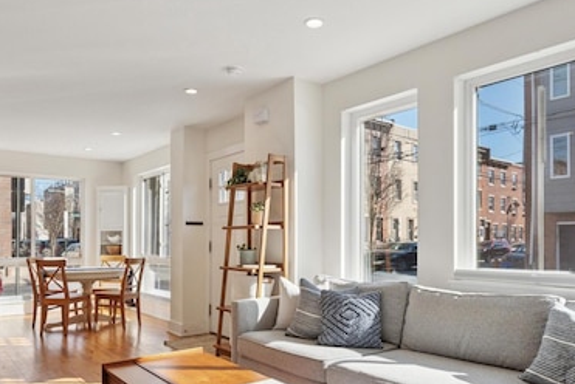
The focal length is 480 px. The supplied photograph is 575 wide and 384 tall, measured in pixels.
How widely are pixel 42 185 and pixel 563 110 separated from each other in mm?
7156

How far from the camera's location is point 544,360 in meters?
2.09

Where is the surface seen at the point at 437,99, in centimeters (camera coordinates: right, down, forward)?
(104, -63, 336)

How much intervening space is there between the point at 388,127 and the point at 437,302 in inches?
62.9

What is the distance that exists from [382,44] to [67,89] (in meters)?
2.78

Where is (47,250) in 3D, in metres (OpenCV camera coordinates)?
(-3.74, 0.93, 7.49)

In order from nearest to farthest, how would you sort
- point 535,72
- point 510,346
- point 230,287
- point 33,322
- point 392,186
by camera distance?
point 510,346 → point 535,72 → point 392,186 → point 230,287 → point 33,322

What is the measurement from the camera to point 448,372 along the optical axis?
2.31 meters

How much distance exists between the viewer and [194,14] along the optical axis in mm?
2992

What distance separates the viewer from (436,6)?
2909mm

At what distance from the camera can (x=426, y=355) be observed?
106 inches

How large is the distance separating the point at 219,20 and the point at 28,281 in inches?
236

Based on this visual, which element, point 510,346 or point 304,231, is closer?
point 510,346

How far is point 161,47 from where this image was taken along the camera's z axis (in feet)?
11.4

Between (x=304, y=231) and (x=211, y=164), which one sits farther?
(x=211, y=164)

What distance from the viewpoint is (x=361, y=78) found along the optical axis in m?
3.96

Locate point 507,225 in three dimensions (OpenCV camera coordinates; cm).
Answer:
(141, 22, 303)

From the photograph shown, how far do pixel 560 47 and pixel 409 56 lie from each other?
1046mm

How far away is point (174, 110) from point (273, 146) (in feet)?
4.59

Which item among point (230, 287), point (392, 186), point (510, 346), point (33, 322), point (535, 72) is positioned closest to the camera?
point (510, 346)

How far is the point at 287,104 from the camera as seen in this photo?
13.8 ft

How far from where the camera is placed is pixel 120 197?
7995 mm
